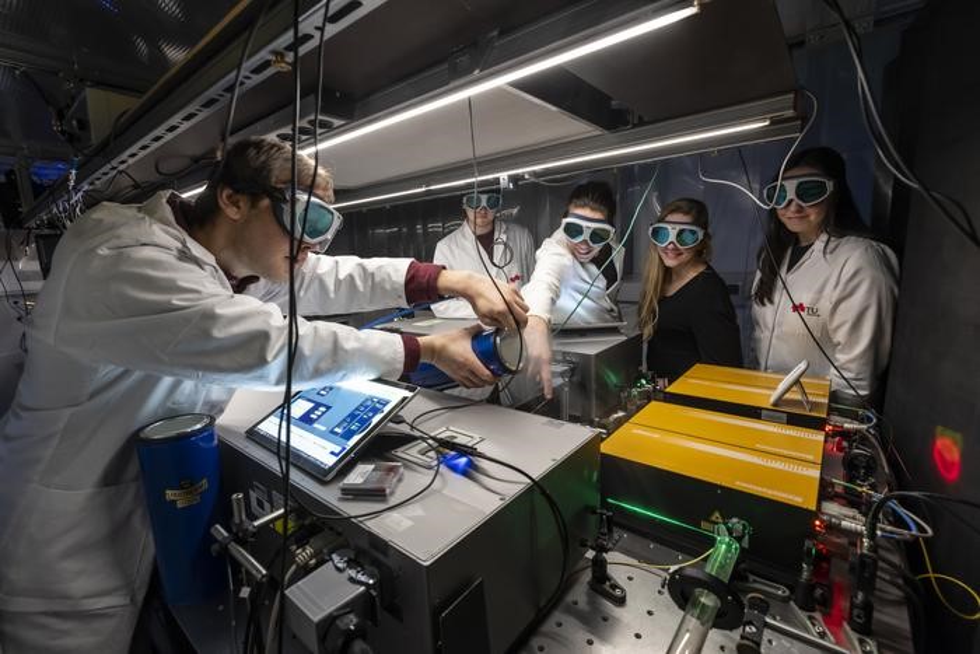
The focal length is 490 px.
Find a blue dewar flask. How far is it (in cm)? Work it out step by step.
Position in the image: (182, 504)
Edges: (175, 416), (192, 602)
Size in pixels = √((192 - 175)² + (602 - 416)²) = 187 px
Actual size ≈ 33.2 cm
Distance from the camera = focal length · actual size / size in pixels = 490 · 33.2 / 187 = 87.0 cm
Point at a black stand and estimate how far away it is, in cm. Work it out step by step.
Position in the image: (602, 565)
Edges: (599, 509), (609, 601)
Size in pixels = √((609 - 599)² + (601 - 509)²) = 93 px
Actual size ≈ 15.2 cm
Distance from the camera = focal length · actual size / size in pixels = 490 · 15.2 / 93 = 80.1 cm
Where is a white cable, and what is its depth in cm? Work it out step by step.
Position in the image: (781, 167)
Edges: (734, 186), (819, 107)
Size in pixels = √((819 - 734)² + (186 - 107)²) = 116 px
Actual size ≈ 32.2 cm
Distance from the camera = focal length · actual size / size in pixels = 490 · 32.2 / 116 = 136.0 cm
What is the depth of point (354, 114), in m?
1.11
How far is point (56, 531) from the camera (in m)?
0.90
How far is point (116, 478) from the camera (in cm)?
92.6
